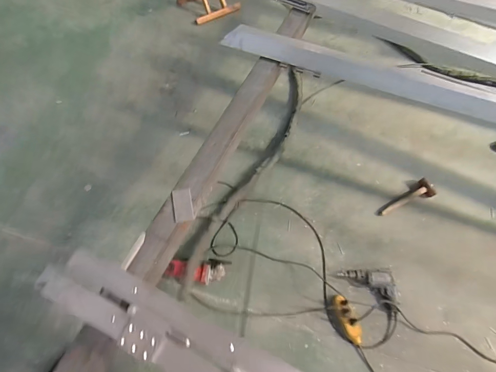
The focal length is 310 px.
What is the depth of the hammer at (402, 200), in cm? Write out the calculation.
Edge pixels: (376, 214), (433, 185)
Real span across the view ≈ 28.2 cm
Apparent span = √((433 − 376)² + (214 − 185)²) = 64 px
Distance = focal length × real span ÷ apparent span = 310 × 28.2 ÷ 64 = 136.6 cm
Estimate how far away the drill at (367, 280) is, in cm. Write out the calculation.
Edge pixels: (336, 271), (391, 310)
Real span across the view ≈ 26.0 cm
Apparent span = √((391 − 336)² + (310 − 271)²) = 67 px
Distance = focal length × real span ÷ apparent span = 310 × 26.0 ÷ 67 = 120.3 cm
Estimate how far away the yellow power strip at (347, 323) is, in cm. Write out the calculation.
Edge pixels: (337, 295), (359, 346)
Real span across the view ≈ 20.4 cm
Apparent span = √((359 − 337)² + (346 − 295)²) = 56 px
Distance = focal length × real span ÷ apparent span = 310 × 20.4 ÷ 56 = 112.9 cm
